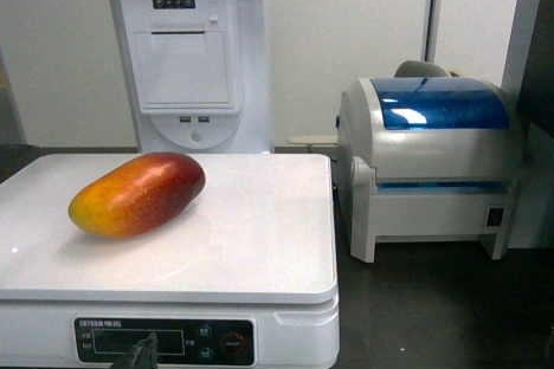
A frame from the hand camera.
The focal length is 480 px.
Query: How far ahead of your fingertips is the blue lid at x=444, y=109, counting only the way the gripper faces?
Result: Roughly 407 millimetres
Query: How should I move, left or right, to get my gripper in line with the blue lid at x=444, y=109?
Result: Right
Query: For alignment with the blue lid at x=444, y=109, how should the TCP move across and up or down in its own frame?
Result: Right by 128 millimetres, down by 51 millimetres
